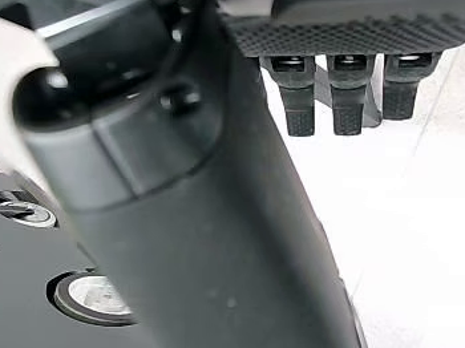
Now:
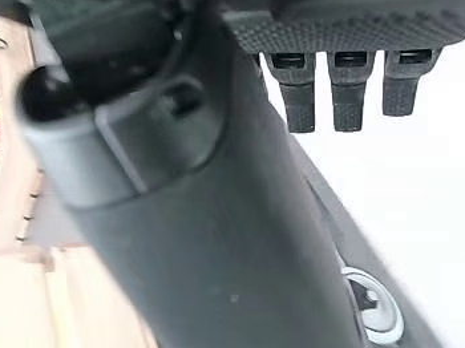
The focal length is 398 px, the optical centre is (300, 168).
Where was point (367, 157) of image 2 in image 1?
hidden
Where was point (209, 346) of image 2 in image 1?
on the gripper
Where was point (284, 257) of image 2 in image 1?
on the gripper
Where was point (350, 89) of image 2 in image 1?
on the gripper
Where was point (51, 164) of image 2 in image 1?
on the gripper
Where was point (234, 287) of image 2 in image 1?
on the gripper
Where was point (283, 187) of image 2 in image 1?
on the gripper
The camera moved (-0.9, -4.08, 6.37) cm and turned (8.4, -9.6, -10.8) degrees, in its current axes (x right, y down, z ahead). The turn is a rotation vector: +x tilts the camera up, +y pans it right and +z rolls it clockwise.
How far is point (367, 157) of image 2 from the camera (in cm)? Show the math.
In image 1: hidden, so can't triangulate
Depth by eye ≈ 73.8 cm
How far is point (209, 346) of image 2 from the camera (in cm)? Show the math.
In image 1: it moves with the camera, so can't triangulate
Depth by eye ≈ 6.7 cm
